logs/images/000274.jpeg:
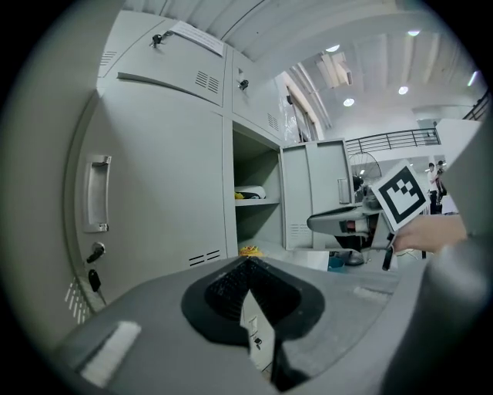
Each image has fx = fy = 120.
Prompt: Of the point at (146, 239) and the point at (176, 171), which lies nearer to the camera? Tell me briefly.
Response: The point at (146, 239), I think.

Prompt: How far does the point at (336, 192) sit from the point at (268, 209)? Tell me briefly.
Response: About 296 millimetres apart.

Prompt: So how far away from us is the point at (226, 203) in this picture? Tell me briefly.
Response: Somewhere near 251 millimetres.

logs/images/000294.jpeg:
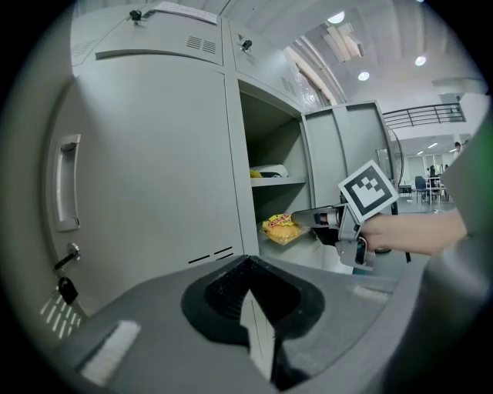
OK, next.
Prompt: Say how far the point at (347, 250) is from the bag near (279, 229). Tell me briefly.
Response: approx 134 millimetres

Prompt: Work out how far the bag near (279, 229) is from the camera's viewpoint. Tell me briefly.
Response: 238 millimetres, roughly.

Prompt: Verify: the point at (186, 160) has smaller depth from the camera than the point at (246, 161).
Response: Yes

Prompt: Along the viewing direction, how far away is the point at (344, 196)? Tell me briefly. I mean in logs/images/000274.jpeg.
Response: The point at (344, 196) sits about 348 millimetres away.

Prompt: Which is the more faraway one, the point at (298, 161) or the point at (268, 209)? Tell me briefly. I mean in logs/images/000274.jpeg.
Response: The point at (268, 209) sits farther back.

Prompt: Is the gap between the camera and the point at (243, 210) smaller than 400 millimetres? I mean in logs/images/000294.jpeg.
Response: Yes

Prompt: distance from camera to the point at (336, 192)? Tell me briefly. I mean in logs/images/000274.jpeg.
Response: Close to 361 millimetres.

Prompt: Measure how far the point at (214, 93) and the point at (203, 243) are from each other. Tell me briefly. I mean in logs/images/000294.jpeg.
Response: It comes to 233 millimetres.

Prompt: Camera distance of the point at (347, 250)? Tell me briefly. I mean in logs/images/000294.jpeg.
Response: That's 148 millimetres.

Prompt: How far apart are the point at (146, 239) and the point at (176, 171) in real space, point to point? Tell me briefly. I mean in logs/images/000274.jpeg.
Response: ~118 millimetres

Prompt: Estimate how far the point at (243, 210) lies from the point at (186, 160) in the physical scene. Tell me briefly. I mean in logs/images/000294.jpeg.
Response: I'd say 107 millimetres.

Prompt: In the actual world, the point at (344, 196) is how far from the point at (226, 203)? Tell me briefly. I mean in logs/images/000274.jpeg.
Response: About 402 millimetres.

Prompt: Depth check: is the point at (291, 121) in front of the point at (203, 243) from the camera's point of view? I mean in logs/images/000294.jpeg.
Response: No

